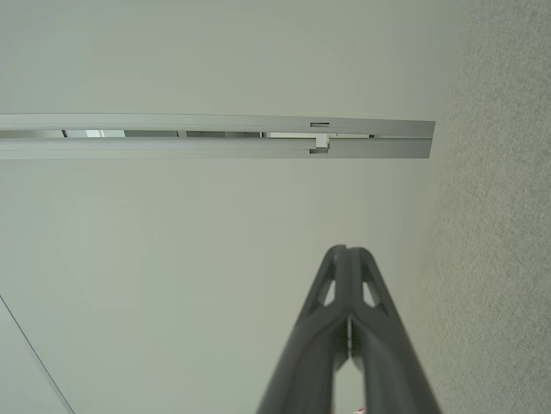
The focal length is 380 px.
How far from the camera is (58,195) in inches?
31.28

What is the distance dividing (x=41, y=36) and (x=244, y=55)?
0.332 meters

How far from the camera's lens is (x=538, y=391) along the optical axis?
0.183 meters

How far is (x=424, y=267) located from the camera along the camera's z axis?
0.394 meters

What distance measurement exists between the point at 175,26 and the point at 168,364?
0.769 m

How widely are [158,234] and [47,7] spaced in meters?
0.424

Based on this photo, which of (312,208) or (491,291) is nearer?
(491,291)

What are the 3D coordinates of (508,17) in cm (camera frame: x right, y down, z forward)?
(14.7, -12.1, 22.6)

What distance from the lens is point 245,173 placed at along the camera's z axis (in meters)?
0.763

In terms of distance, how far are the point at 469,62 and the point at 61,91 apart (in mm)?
691

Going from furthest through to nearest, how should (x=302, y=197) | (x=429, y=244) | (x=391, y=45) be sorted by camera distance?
(x=302, y=197) → (x=391, y=45) → (x=429, y=244)

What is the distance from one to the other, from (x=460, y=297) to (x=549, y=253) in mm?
122

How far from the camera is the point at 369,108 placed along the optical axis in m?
0.688

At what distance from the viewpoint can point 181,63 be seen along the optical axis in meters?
0.690

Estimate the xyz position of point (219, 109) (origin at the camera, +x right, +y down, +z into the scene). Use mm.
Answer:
(-97, -174, 721)

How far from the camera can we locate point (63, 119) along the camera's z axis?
749mm

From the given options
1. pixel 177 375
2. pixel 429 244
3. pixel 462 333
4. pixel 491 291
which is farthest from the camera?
pixel 177 375

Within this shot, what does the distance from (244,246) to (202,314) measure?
0.210 meters

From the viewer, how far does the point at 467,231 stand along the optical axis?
278mm

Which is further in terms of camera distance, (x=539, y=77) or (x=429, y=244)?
(x=429, y=244)

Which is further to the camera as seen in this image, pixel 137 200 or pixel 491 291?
pixel 137 200

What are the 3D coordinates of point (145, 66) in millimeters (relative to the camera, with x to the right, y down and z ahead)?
(-216, -238, 699)

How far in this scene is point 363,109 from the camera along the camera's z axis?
691 millimetres
